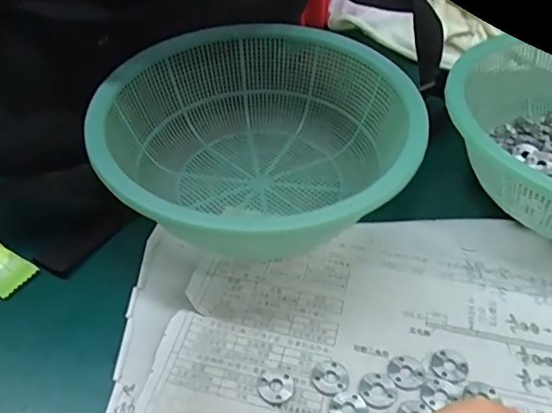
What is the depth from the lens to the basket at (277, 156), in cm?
32.7
